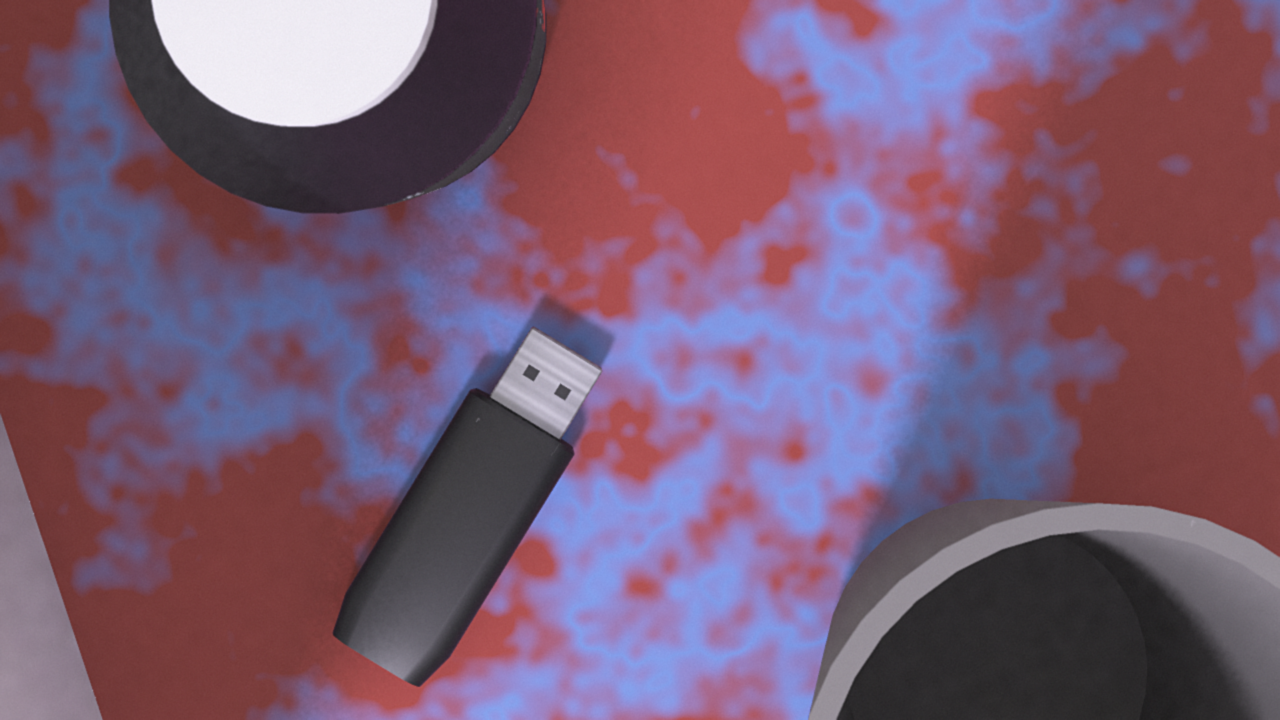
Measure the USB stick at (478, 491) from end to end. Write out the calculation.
Physical size ≈ 5.3 cm
Edge pixels: (374, 662), (568, 347)
Size in the image = √((568 − 374)² + (662 − 347)²) = 370 px
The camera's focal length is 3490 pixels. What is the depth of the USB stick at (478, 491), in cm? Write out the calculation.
Depth = focal length × physical size / size in the image = 3490 × 5.3 / 370 = 50.0 cm
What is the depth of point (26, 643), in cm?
47.5
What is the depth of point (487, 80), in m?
0.41
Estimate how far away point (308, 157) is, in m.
0.40
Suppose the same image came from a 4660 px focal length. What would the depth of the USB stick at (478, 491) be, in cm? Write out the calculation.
Depth = focal length × physical size / size in the image = 4660 × 5.3 / 370 = 66.8 cm
